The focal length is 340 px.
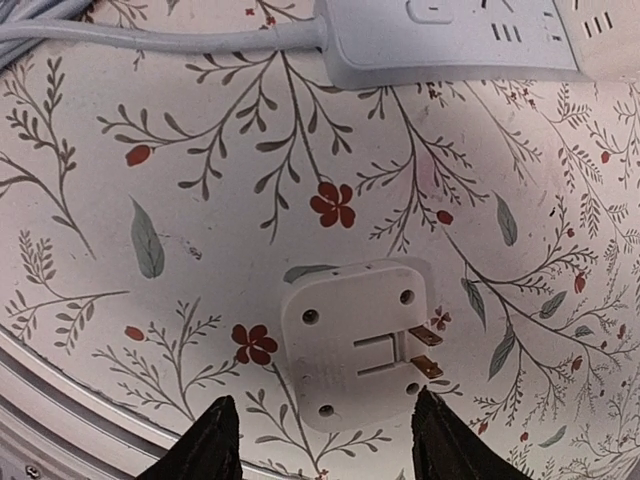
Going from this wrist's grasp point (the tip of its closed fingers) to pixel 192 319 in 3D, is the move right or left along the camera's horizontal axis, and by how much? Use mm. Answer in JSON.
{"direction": "left", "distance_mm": 51}

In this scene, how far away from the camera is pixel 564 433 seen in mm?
172

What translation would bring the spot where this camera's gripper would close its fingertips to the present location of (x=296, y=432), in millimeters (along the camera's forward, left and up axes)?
(41, 12, -34)

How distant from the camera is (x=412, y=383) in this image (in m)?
0.124

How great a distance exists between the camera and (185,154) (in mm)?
117

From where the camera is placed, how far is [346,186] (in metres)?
0.129

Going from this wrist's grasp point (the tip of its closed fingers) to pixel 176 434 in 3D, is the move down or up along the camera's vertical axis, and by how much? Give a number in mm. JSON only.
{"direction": "down", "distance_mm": 35}

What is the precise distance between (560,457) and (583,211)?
0.607ft

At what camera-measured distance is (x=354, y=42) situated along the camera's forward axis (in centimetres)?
9.8

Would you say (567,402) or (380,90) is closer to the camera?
(380,90)

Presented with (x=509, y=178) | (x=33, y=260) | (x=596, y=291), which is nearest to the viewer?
(x=33, y=260)

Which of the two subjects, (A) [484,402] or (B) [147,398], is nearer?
(B) [147,398]

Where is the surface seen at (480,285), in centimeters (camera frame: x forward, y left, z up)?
(14.4, -7.3, -2.2)

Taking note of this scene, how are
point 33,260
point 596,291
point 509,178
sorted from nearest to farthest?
point 33,260, point 509,178, point 596,291

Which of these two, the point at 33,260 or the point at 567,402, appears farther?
the point at 567,402

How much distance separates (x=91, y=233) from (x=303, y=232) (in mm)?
84

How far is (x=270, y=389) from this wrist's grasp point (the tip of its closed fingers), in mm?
44

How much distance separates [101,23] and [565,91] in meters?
0.236

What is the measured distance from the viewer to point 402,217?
0.440ft

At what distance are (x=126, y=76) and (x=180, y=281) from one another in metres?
0.085

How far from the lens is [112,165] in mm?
112

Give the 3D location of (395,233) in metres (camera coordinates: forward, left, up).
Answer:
(0.134, -0.030, 0.002)

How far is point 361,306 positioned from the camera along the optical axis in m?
0.117

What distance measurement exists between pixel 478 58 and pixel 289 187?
8.7 centimetres

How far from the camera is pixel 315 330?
11.5 centimetres

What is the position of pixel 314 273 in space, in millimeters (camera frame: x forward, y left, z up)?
(129, 3, -14)

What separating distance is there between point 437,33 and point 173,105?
0.331 feet
